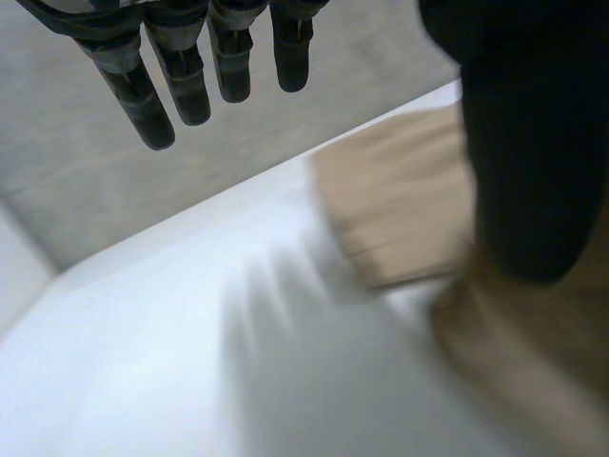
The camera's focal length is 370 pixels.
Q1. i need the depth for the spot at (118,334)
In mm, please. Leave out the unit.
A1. 310

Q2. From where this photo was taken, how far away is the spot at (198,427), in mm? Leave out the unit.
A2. 184

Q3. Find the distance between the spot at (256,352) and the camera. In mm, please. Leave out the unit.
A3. 217

